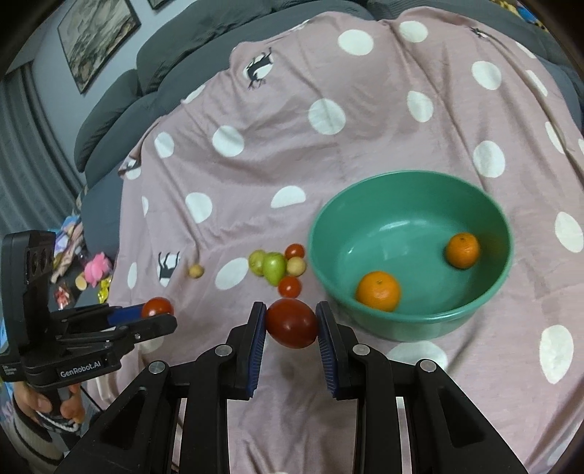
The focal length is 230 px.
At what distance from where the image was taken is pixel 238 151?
409mm

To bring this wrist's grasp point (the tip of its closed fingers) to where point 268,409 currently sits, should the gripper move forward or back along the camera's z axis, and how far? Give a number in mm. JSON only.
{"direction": "forward", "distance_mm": 40}

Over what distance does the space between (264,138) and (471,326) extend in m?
0.433

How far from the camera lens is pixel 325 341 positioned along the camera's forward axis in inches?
3.58

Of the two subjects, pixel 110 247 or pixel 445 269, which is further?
pixel 110 247

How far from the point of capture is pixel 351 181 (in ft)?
1.320

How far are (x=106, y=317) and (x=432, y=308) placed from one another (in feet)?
1.038

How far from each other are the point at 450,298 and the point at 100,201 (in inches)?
41.06

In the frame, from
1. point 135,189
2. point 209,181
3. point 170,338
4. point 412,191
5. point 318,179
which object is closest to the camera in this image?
point 412,191

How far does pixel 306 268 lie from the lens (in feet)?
0.957

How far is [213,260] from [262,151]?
0.233 metres

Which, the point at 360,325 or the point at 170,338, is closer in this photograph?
the point at 360,325

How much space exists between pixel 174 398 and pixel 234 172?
0.443 meters

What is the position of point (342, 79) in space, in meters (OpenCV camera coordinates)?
(0.093, -0.307, 0.311)

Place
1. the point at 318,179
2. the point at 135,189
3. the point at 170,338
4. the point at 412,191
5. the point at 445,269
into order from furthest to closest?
the point at 135,189 > the point at 318,179 > the point at 170,338 > the point at 412,191 > the point at 445,269

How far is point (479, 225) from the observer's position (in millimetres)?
189

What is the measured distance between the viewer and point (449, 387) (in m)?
0.050

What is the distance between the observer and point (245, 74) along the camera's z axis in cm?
34.8

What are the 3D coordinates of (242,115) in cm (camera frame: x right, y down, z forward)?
(-9.3, -25.9, 37.3)

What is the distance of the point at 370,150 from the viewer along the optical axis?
37.8 cm

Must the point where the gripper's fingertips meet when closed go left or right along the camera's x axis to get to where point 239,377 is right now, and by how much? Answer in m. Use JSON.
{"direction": "left", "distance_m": 0.019}

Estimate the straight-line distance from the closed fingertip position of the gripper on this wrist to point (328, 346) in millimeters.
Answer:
47

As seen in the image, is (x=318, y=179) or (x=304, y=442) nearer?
(x=304, y=442)

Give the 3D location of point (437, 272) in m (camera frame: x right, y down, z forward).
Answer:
(0.167, 0.026, 0.217)

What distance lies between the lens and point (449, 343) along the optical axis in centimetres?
15.6

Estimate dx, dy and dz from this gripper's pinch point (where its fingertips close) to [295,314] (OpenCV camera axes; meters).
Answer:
(0.001, -0.005, -0.022)

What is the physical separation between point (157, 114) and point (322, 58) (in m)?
0.559
